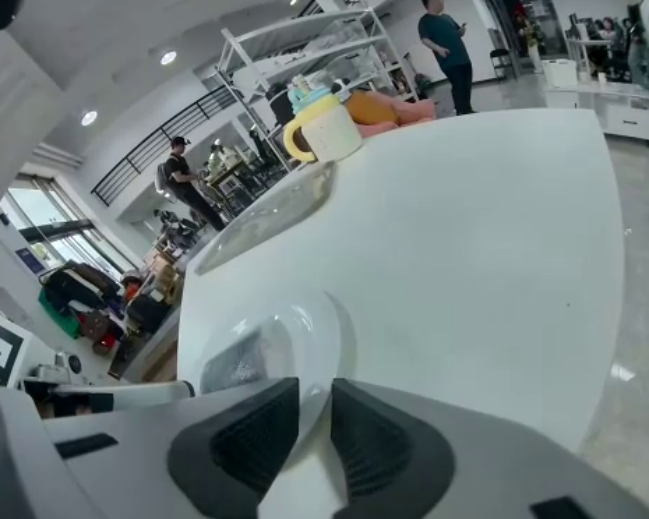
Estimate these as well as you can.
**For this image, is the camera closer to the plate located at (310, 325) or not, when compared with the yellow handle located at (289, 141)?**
yes

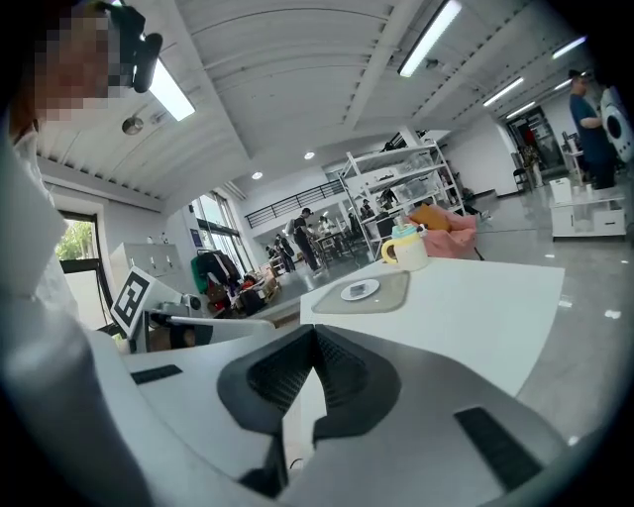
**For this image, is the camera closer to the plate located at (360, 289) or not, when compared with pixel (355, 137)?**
yes

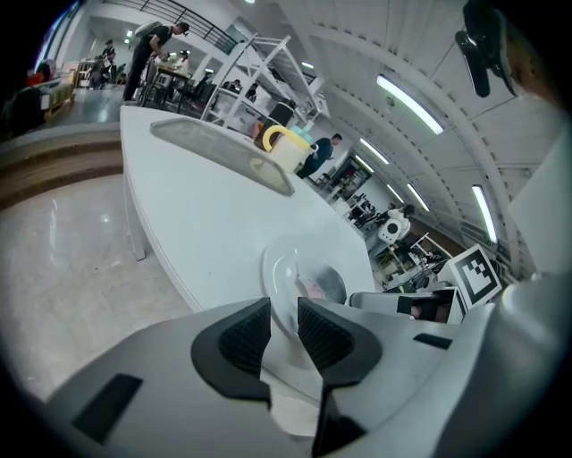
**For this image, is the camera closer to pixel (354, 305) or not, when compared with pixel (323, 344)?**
no

